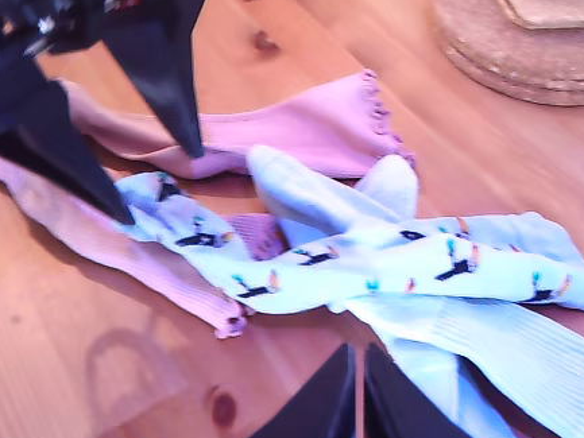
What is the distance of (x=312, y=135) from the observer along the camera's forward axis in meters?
0.413

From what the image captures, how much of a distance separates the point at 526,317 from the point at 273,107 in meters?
0.221

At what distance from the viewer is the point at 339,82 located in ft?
1.297

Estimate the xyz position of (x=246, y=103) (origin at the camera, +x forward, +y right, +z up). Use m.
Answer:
(0.446, -0.033, 0.083)

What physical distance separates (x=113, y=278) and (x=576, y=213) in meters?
0.290

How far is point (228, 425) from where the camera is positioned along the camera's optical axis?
0.962ft

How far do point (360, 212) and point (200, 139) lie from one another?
9.2 centimetres

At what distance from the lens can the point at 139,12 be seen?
0.920 feet

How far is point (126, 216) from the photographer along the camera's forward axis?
0.280 metres

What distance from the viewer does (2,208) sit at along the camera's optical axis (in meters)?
0.375

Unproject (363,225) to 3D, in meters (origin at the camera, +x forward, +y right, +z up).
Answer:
(0.319, 0.038, -0.004)

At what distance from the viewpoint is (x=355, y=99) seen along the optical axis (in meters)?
0.392

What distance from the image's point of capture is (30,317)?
1.077ft

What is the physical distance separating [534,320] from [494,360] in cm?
4.9

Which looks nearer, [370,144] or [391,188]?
[391,188]

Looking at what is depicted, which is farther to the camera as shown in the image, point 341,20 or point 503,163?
point 341,20

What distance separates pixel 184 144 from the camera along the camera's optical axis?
315 mm

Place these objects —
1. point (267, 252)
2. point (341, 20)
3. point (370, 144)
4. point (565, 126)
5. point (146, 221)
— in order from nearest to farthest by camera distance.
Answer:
point (146, 221), point (267, 252), point (370, 144), point (565, 126), point (341, 20)

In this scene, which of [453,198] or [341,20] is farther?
[341,20]

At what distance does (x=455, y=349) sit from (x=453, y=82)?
10.35 inches

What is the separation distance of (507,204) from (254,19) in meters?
0.262

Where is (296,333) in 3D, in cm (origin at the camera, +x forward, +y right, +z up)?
(32.6, 0.2, -6.1)

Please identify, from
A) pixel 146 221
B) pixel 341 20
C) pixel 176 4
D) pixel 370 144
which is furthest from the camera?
pixel 341 20
